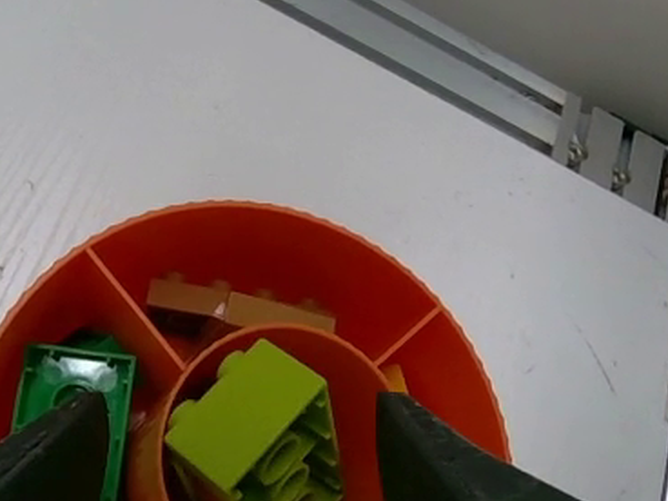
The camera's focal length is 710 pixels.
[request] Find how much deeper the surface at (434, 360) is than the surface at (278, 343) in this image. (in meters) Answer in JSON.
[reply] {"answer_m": 0.050}
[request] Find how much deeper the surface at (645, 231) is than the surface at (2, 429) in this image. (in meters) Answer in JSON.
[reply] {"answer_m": 0.213}
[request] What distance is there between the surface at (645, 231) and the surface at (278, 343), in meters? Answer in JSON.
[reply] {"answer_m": 0.285}
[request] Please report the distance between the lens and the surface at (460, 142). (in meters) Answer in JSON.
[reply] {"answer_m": 0.369}
